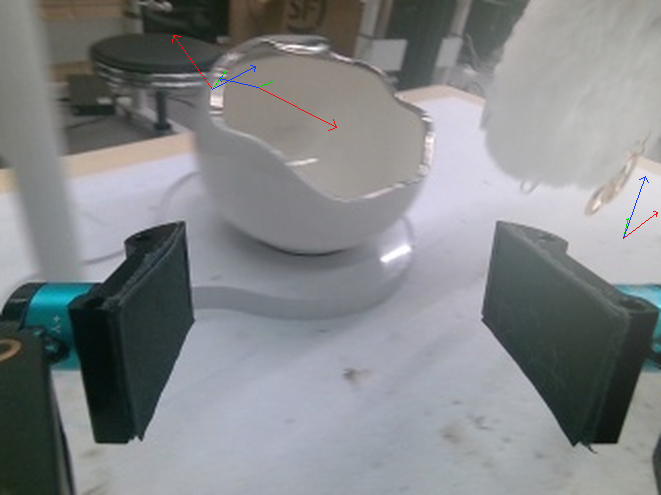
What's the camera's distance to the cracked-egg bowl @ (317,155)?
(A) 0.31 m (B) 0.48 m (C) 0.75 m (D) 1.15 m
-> (A) 0.31 m
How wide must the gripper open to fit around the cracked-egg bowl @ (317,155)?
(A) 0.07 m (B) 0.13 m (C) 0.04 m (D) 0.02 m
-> (B) 0.13 m
